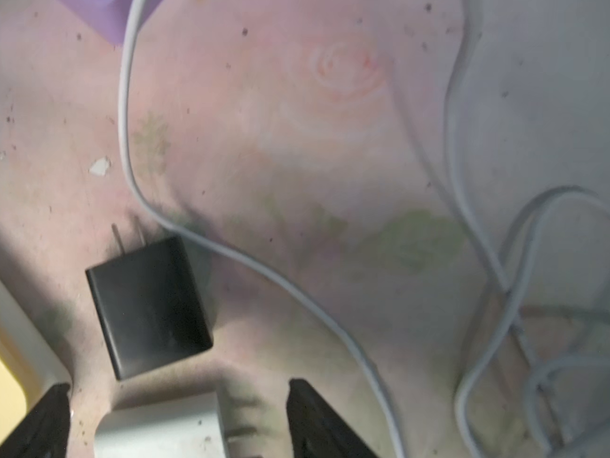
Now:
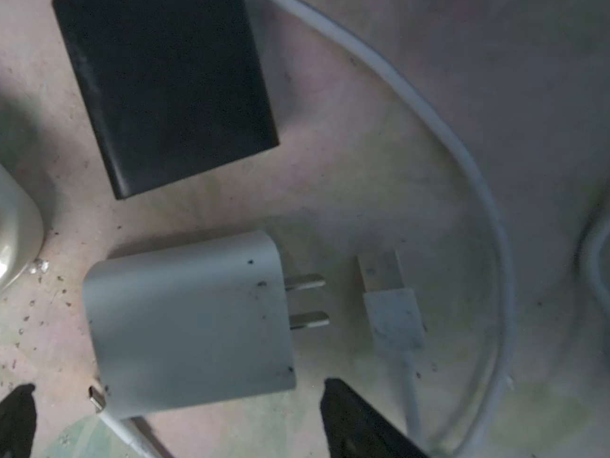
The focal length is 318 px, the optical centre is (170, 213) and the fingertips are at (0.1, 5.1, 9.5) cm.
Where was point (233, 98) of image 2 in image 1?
[183, 322]
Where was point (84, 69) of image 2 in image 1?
[101, 307]
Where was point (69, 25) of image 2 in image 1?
[94, 284]
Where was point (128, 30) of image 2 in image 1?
[125, 286]
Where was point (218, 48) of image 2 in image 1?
[174, 295]
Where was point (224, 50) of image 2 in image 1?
[177, 296]
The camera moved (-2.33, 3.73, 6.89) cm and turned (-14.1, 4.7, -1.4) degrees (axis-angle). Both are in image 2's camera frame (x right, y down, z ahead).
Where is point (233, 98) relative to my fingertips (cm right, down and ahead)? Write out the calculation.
In image 1: (183, 322)
Lens distortion: small, but non-square pixels can throw off triangulation
Estimated depth ≈ 8.2 cm
Right of the camera ≈ 1.6 cm
Down from the camera ≈ -2.8 cm
From the fingertips = (right, down, depth) - fingertips = (1.6, -2.8, 8.2) - (0.1, 5.1, 9.5) = (1.5, -7.9, -1.3) cm
Would the fingertips close on that exact spot? no
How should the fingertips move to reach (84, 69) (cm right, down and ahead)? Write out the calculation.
In image 1: (101, 307)
Lens distortion: small, but non-square pixels can throw off triangulation
Estimated depth ≈ 8.3 cm
Right of the camera ≈ -2.2 cm
Down from the camera ≈ -3.5 cm
From the fingertips = (right, down, depth) - fingertips = (-2.2, -3.5, 8.3) - (0.1, 5.1, 9.5) = (-2.3, -8.6, -1.2) cm
Would the fingertips close on that exact spot? no
